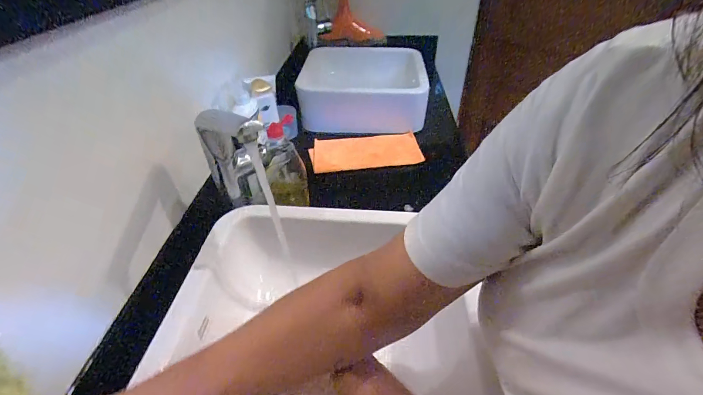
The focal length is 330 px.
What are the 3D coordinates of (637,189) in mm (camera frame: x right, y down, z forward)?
(144, -4, 168)

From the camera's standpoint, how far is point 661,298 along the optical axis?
17.2 cm

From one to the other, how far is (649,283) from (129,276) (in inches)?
25.25

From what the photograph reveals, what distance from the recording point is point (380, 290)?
303mm

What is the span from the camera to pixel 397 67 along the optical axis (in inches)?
46.78

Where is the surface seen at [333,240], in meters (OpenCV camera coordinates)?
(-0.030, 0.070, 0.547)

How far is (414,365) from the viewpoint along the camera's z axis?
45.8cm

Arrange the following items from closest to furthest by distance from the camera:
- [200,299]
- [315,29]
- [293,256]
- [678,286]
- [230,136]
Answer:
1. [678,286]
2. [200,299]
3. [230,136]
4. [293,256]
5. [315,29]

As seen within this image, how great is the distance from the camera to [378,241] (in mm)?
550

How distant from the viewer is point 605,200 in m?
0.176

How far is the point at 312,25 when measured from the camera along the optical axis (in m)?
1.244

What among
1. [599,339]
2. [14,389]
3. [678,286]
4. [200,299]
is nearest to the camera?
[678,286]

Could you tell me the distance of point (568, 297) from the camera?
0.211m

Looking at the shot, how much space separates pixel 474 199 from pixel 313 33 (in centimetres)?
126.3

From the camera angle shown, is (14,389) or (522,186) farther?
(14,389)

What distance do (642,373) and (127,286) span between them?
0.640 meters

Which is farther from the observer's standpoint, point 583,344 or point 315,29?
point 315,29

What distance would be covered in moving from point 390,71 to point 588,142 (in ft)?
3.632

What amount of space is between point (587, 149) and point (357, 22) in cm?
125.5

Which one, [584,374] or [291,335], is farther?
[291,335]

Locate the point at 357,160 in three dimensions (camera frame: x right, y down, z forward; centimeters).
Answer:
(1.7, -9.7, 88.1)

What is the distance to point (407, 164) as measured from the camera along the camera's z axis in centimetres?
88.1

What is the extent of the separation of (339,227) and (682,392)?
16.38 inches
